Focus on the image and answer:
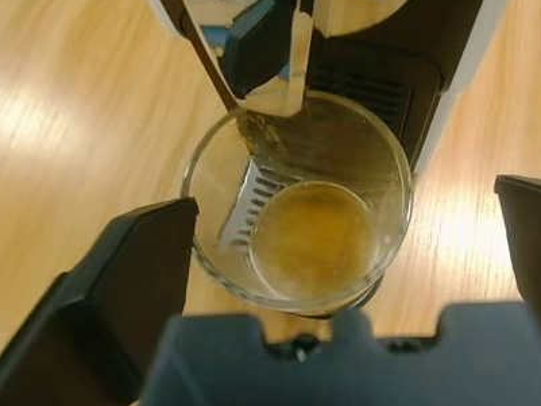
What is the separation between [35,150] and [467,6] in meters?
0.268

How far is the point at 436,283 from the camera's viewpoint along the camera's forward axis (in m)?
0.208

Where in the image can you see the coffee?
(312, 239)

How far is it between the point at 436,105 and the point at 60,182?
0.228m

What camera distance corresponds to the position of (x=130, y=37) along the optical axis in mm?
302

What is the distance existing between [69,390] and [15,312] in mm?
197

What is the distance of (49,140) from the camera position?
28.1 centimetres

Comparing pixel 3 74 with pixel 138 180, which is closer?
pixel 138 180

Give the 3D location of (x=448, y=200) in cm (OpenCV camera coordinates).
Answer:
(10.5, -0.2, 22.4)

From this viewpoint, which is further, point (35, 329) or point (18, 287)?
point (18, 287)

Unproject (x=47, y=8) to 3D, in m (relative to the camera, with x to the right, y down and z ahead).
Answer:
(-0.155, -0.137, 0.323)

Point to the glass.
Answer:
(297,203)

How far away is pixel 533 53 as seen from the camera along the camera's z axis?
24.9 cm

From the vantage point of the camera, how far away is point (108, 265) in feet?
0.283

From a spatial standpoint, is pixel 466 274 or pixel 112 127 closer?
pixel 466 274

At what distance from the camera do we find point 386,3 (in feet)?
0.293

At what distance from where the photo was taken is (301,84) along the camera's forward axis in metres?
0.093

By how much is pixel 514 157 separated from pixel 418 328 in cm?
12.1

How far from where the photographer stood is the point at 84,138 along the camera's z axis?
278mm
